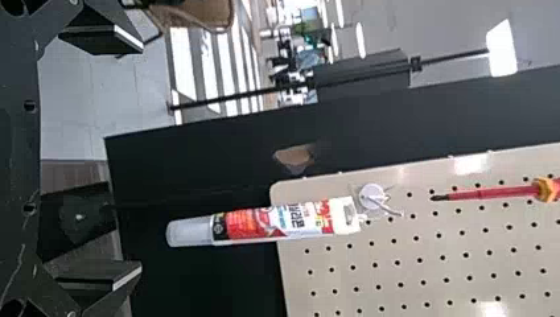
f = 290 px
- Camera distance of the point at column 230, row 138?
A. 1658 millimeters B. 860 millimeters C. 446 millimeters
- C.
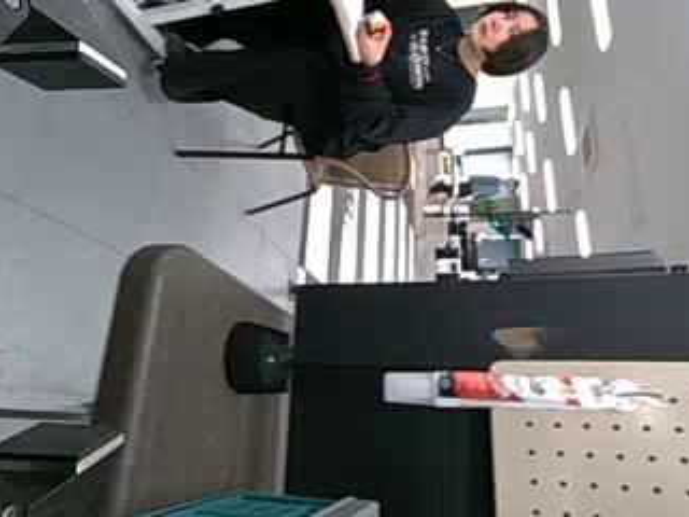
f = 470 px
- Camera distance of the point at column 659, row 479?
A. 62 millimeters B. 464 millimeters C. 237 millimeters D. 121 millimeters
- B.
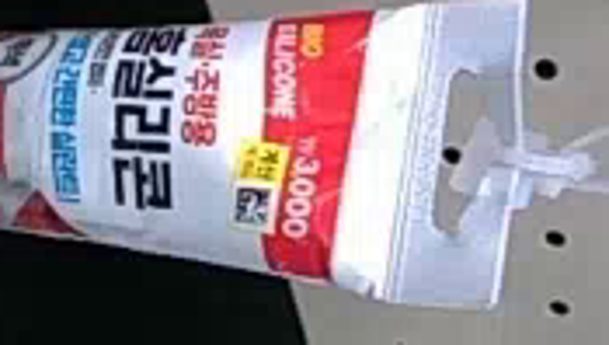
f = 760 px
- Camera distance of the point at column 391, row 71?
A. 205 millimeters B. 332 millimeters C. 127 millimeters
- C.
